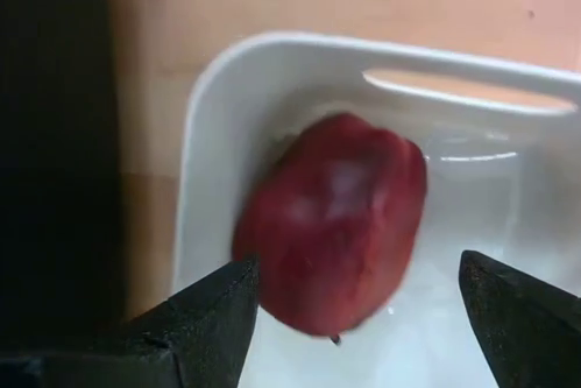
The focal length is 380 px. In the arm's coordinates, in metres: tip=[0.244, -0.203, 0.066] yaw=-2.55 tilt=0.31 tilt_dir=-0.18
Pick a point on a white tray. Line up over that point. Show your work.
White tray: at (568, 233)
Spot straight below the gripper: (375, 259)
Gap right in the picture ≈ 0.078 m
Gap up in the picture ≈ 0.001 m
Picture right, in the arm's axes = (cos(yaw), sin(yaw)) = (cos(-2.55), sin(-2.55)) = (-0.830, -0.558)
Picture up, in the arm's axes = (-sin(yaw), cos(yaw)) = (0.558, -0.830)
Move = gap right × picture right + gap up × picture up = 0.078 × (-0.830, -0.558) + 0.001 × (0.558, -0.830) = (-0.064, -0.044) m
Goal = tip + move = (0.244, -0.203) + (-0.064, -0.044) = (0.180, -0.247) m
Length of the move = √((-0.064)² + (-0.044)²) = 0.078 m
Lined up already (within 0.02 m)? 0.078 ≥ 0.02, so no
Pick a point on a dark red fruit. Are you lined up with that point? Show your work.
Dark red fruit: at (334, 238)
Spot straight below the gripper: (375, 259)
Gap right in the picture ≈ -0.012 m
Gap up in the picture ≈ 0.008 m
Picture right, in the arm's axes = (cos(yaw), sin(yaw)) = (cos(-2.55), sin(-2.55)) = (-0.830, -0.558)
Picture up, in the arm's axes = (-sin(yaw), cos(yaw)) = (0.558, -0.830)
Move = gap right × picture right + gap up × picture up = -0.012 × (-0.830, -0.558) + 0.008 × (0.558, -0.830) = (0.014, 0.000) m
Goal = tip + move = (0.244, -0.203) + (0.014, 0.000) = (0.258, -0.203) m
Length of the move = √(0.014² + 0.000²) = 0.014 m
Lined up (within 0.02 m)? 0.014 < 0.02, so yes
